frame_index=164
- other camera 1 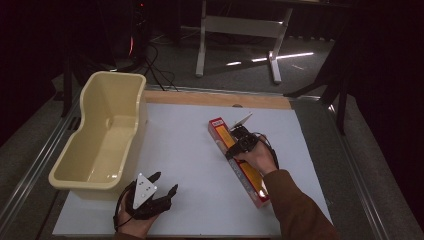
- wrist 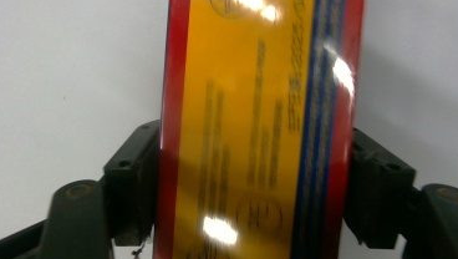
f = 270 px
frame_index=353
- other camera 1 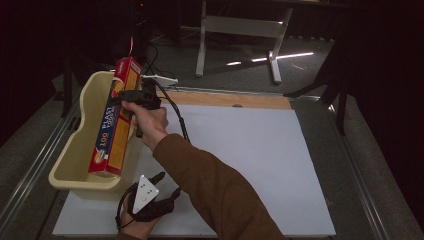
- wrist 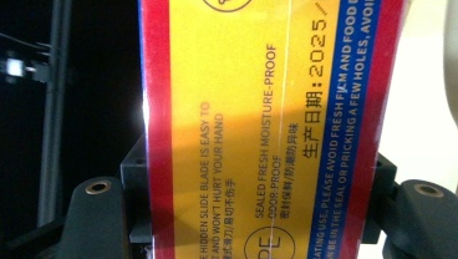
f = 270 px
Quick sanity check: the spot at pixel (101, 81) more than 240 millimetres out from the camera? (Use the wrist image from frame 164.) no
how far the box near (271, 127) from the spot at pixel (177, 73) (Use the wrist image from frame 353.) 25 millimetres
